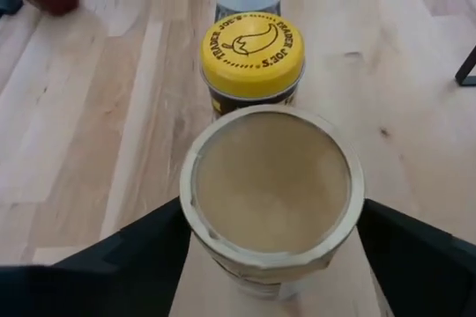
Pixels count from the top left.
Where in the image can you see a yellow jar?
(250, 54)
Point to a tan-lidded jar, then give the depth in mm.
(271, 189), 120 mm
